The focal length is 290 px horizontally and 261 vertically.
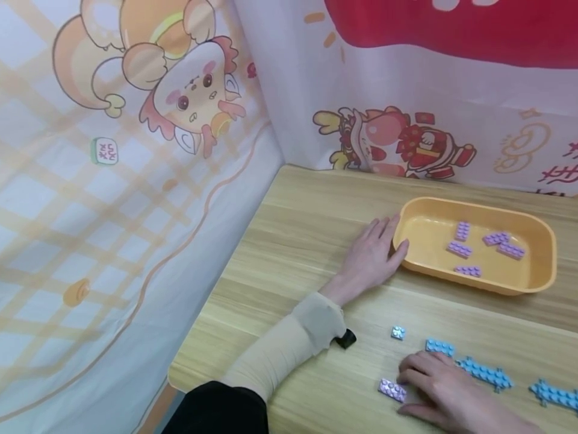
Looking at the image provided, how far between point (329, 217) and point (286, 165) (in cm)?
24.6

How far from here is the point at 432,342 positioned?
47.0cm

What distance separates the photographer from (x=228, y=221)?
698mm

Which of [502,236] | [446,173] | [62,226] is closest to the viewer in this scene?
[62,226]

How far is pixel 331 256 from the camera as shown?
0.60 metres

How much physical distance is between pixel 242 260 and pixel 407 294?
1.122 ft

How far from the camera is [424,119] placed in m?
0.56

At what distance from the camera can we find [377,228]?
547 mm

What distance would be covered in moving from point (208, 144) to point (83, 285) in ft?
1.08

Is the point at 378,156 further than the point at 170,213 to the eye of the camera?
Yes

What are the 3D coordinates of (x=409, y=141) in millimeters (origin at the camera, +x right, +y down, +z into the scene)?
(257, -180, 612)

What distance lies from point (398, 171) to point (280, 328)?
478 mm

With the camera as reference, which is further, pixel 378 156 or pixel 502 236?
pixel 378 156

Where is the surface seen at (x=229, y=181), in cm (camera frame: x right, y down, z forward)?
(-13.3, -8.8, 65.3)

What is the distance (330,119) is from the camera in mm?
647

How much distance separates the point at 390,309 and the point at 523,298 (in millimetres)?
220

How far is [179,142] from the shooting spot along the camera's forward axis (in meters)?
0.49

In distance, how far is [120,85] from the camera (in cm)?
38.0

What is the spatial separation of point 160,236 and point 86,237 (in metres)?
0.13

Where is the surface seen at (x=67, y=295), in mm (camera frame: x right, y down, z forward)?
(-321, 127, 428)

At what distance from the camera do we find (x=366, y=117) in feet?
1.85

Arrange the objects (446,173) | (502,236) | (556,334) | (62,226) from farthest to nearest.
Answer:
(446,173)
(502,236)
(556,334)
(62,226)

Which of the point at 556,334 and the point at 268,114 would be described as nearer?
the point at 556,334
